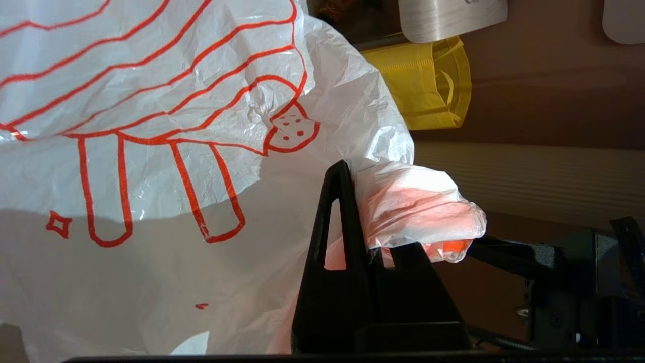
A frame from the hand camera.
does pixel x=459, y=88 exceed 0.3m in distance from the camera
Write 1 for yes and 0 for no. 1
